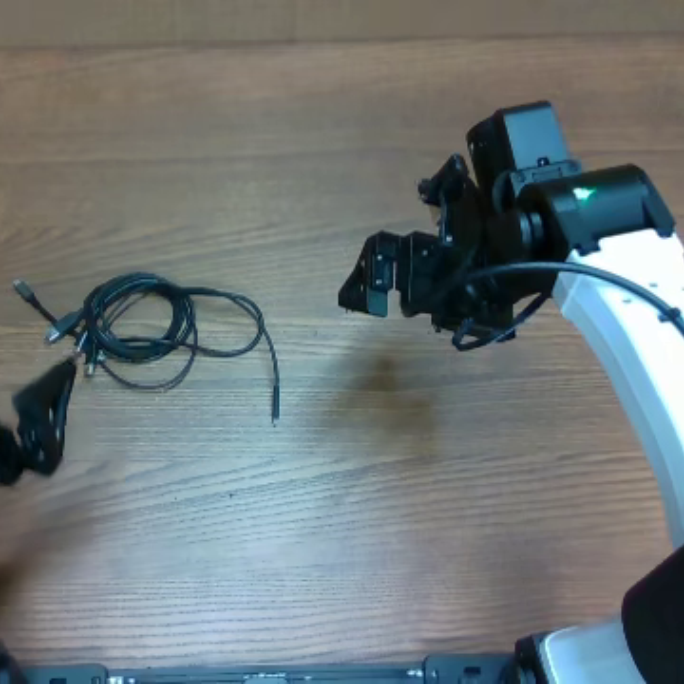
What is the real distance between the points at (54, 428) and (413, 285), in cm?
29.4
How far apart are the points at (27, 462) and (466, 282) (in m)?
0.349
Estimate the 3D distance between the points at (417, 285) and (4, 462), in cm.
33.7
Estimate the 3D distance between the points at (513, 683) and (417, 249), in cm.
36.5
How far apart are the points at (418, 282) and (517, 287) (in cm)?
8.0
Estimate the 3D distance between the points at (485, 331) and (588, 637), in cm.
24.2
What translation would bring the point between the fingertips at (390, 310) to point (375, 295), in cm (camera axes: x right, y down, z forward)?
-3.1, -0.9, -9.3
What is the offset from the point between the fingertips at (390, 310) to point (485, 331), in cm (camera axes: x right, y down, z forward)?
6.3, 2.0, -7.4
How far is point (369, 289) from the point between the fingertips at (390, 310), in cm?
10.2
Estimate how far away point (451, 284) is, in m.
0.668
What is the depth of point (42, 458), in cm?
59.7
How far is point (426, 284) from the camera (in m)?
0.681
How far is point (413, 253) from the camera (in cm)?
68.2
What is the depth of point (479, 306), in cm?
66.6
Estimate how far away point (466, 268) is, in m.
0.651
